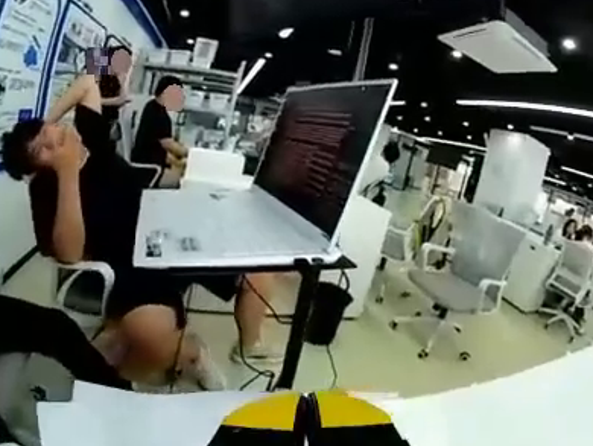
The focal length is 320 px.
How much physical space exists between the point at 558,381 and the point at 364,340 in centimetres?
150.4

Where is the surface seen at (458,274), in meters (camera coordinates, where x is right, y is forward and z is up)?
(1.161, 2.073, -0.355)

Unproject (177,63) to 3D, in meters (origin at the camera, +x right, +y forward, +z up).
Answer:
(-1.663, 3.872, 2.256)

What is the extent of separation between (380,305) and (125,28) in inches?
152.92

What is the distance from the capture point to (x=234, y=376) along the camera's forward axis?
1309 mm

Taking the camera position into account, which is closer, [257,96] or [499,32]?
[499,32]

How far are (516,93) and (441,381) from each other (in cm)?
408.9

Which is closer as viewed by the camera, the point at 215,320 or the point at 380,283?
the point at 215,320

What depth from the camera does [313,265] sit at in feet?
1.33

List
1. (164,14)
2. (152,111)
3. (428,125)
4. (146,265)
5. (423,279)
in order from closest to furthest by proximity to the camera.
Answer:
(146,265) < (423,279) < (152,111) < (164,14) < (428,125)

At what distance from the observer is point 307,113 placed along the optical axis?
564 millimetres

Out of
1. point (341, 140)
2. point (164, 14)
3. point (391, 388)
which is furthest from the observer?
point (164, 14)

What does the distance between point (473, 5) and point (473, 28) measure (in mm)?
2768

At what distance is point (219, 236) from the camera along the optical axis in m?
0.42

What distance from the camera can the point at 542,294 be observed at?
273.0 centimetres

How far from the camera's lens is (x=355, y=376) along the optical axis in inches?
59.53

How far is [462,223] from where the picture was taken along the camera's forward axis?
226.0cm

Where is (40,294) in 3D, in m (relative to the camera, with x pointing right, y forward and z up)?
(-1.574, 1.462, -0.394)

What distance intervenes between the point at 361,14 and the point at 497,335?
269.2 centimetres

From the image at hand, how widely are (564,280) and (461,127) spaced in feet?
10.48

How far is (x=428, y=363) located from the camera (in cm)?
171.9

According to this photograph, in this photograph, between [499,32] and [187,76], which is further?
[187,76]

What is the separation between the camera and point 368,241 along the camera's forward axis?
1.89 m
